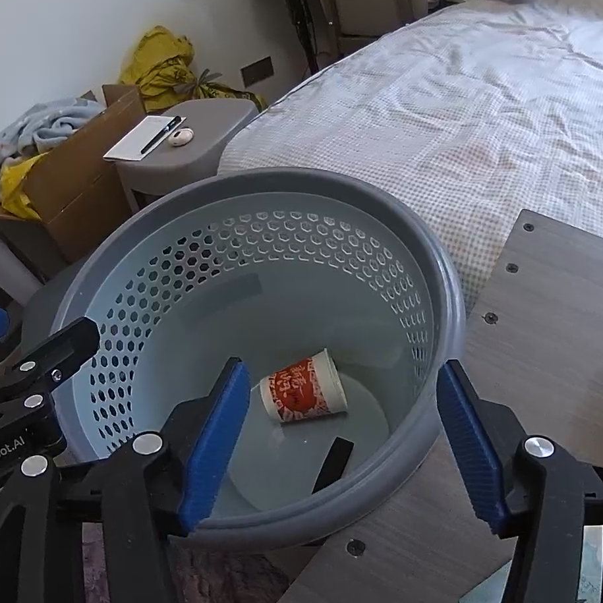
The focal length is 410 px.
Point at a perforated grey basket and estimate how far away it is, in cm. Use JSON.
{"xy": [413, 246], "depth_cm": 24.8}
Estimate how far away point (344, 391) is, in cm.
43.3
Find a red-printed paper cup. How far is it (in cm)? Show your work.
Pixel: (306, 392)
Opposite edges: (290, 364), (313, 419)
Span in pixels = sqrt((313 - 290)^2 + (419 - 364)^2) = 60 px
Actual span ≈ 6.3 cm
Depth = focal length * actual span / span in pixels = 410 * 6.3 / 60 = 43.0 cm
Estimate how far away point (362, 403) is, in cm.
42.6
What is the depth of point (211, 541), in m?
0.137
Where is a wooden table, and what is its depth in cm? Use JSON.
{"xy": [561, 298], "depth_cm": 22.4}
